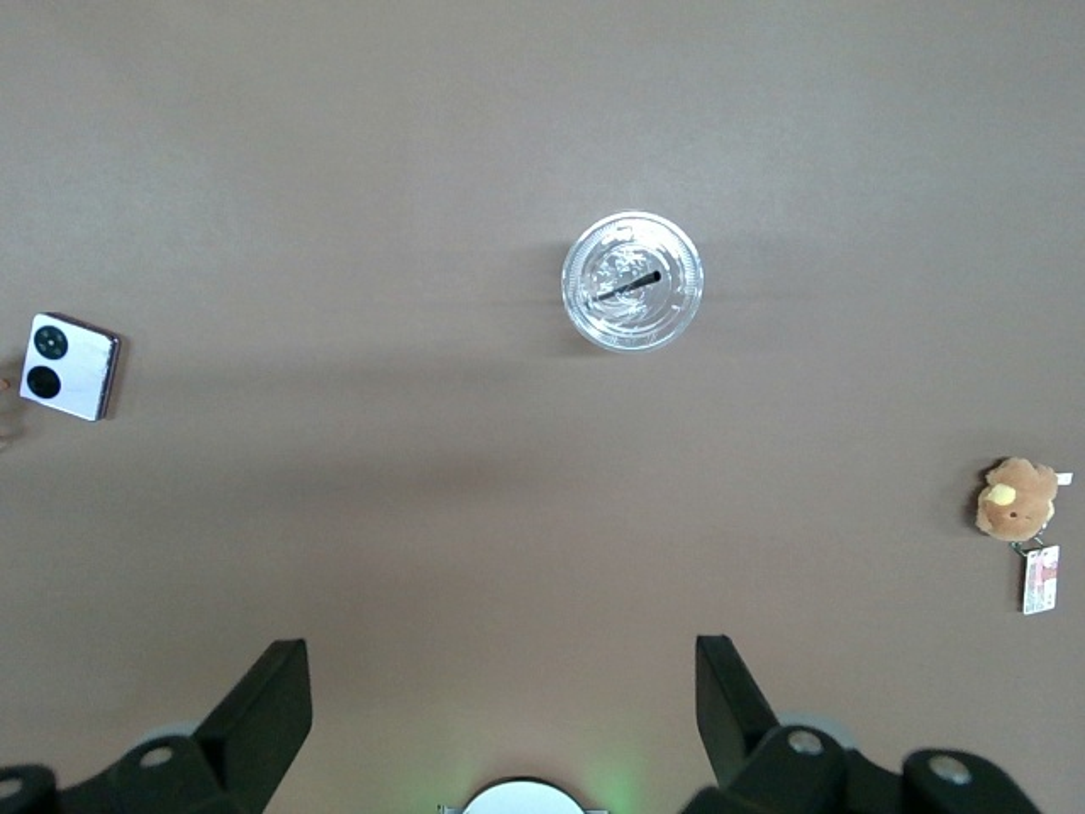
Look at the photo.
the phone physical width: 80 mm
the phone range from camera: 607 mm
viewer distance to the orange-brown plush toy: 595 mm
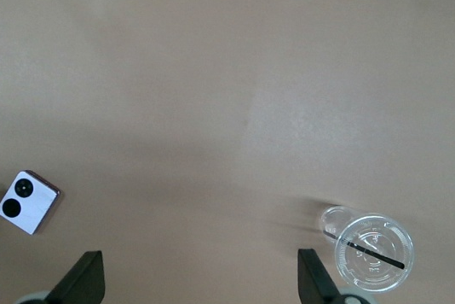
the phone range from camera: 543 mm
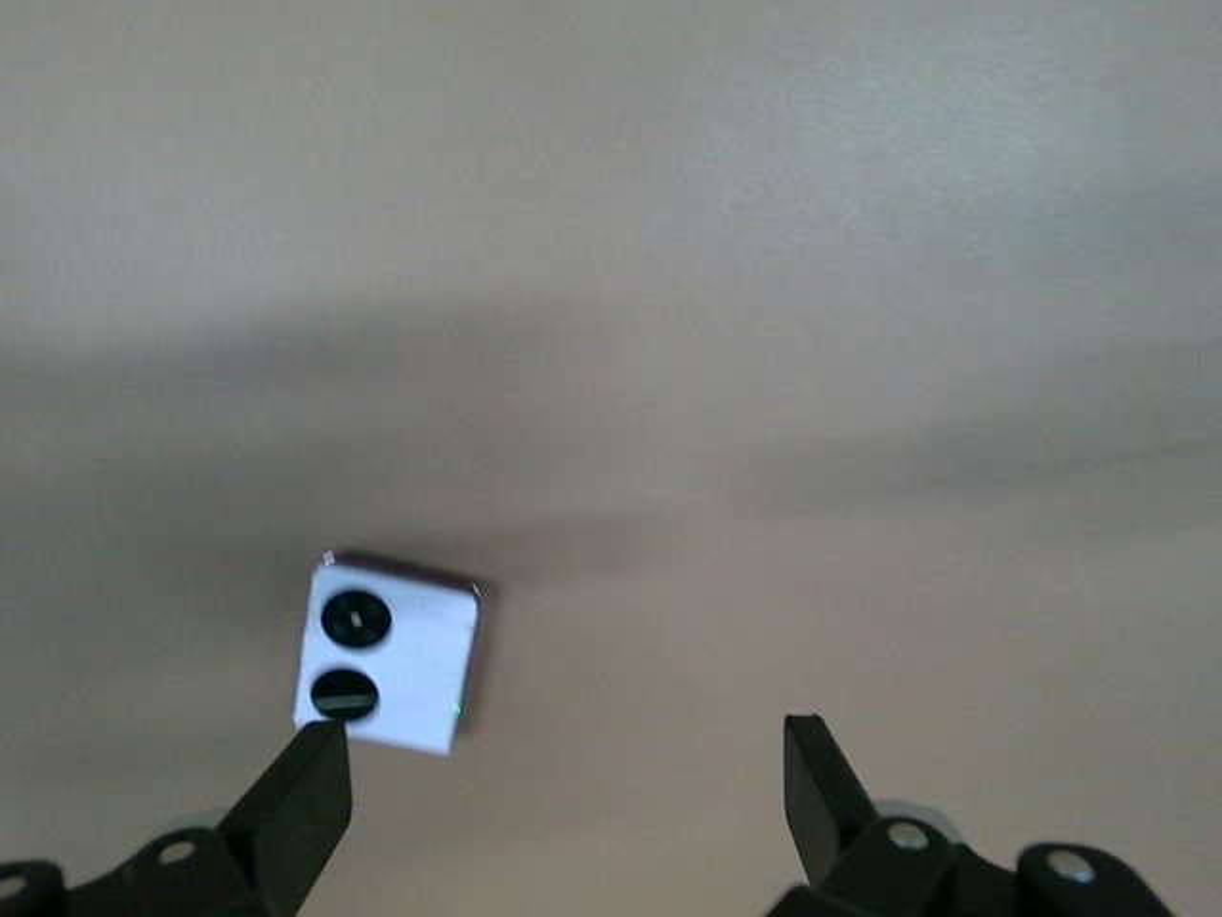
the phone range from camera: 331 mm
